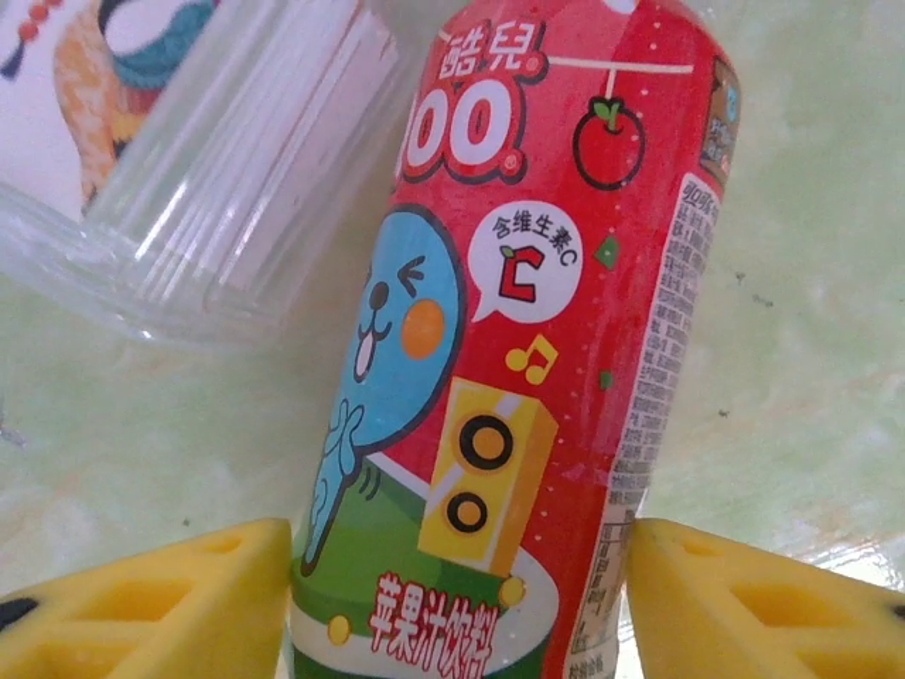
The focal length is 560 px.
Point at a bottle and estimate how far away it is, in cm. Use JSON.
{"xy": [523, 324], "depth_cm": 7.5}
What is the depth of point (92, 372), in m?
0.139
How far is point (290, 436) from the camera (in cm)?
13.8
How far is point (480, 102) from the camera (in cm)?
8.0
